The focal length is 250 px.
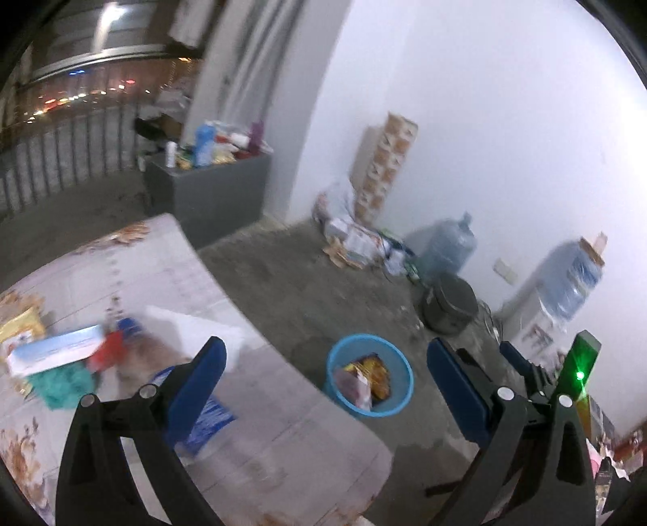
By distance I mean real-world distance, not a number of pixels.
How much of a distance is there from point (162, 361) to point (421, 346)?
1.030 m

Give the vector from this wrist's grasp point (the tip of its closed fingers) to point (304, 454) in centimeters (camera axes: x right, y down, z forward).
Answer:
(-2.0, 16.1, 8.8)

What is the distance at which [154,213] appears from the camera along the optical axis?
0.959m

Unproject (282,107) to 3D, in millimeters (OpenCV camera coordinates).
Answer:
(-218, -874, 1099)

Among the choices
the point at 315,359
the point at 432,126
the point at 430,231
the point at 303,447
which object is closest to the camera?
the point at 303,447

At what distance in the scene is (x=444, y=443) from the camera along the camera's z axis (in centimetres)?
67.8

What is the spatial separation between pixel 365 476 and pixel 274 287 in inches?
34.83

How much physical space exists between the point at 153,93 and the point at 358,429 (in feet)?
7.944

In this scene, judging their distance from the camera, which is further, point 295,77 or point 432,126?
point 432,126

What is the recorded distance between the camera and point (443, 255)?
1264mm

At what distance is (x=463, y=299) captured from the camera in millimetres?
1050

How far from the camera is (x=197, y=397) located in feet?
0.245

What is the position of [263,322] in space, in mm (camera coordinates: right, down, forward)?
(-220, 181, 890)

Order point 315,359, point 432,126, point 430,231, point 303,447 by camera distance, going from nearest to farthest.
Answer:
point 303,447 → point 315,359 → point 432,126 → point 430,231

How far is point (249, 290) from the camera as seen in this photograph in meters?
0.984

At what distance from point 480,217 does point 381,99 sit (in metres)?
0.957

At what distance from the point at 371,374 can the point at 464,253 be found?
883mm

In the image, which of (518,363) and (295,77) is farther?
(295,77)

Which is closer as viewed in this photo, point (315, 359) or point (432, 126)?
point (315, 359)

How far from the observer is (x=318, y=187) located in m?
1.440

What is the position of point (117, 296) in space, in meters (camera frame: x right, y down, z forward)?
(-0.309, 0.034, 0.280)

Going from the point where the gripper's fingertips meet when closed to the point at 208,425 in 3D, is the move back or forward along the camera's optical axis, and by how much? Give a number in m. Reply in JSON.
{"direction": "forward", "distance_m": 0.036}

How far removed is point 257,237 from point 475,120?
4.578 ft

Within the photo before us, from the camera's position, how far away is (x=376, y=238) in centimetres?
136.5

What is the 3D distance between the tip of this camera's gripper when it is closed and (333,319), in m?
0.887

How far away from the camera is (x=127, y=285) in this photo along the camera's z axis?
299 millimetres

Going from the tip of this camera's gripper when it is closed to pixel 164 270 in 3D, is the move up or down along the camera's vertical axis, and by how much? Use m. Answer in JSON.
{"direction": "up", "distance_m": 0.039}
